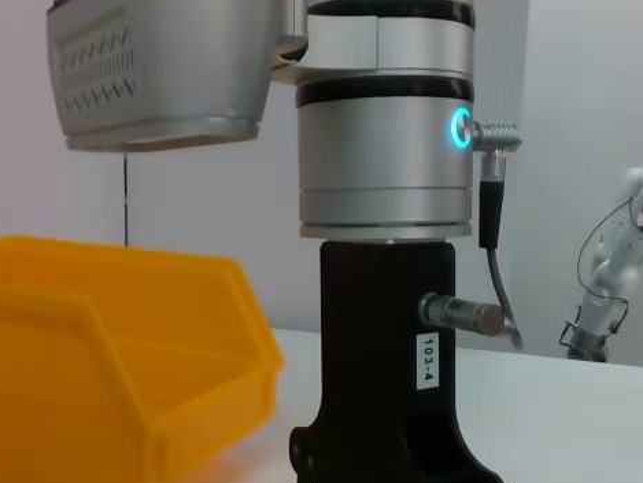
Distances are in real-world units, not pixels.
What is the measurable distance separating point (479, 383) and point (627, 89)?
2.102 m

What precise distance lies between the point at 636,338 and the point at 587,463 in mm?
2033

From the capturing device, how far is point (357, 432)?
0.239 metres

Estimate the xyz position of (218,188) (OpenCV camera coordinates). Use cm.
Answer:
(-10.5, -5.4, 85.7)

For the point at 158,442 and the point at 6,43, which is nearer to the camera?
the point at 158,442

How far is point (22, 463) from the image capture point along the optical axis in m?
0.427

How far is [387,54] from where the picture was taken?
21.4cm

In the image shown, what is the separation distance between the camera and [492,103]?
787 millimetres

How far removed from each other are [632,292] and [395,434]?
1750 millimetres

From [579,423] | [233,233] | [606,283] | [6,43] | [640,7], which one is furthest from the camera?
[640,7]

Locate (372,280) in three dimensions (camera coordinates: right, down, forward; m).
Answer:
(0.014, 0.011, 0.229)

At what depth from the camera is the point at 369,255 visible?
22.8 centimetres

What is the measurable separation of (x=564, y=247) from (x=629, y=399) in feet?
6.762

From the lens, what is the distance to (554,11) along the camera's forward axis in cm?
255.8

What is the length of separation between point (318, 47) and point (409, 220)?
0.050m

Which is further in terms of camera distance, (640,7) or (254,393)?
(640,7)

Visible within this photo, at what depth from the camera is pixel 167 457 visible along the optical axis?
39.6 centimetres

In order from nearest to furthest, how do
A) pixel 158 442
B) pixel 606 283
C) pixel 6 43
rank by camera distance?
pixel 158 442 → pixel 6 43 → pixel 606 283

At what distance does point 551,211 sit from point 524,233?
10.8cm

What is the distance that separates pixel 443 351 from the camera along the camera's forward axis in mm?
236

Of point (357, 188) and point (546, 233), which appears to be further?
point (546, 233)

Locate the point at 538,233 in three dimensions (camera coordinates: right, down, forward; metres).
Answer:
(0.683, -0.023, 2.657)

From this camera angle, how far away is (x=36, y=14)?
2.368 ft
